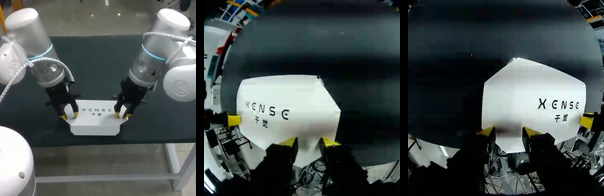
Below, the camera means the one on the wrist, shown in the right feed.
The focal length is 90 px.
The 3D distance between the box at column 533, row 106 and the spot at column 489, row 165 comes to 106.1 centimetres.
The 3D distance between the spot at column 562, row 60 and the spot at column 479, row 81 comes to 19.6 centimetres.
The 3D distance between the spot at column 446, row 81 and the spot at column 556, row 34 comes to 26.8 centimetres.
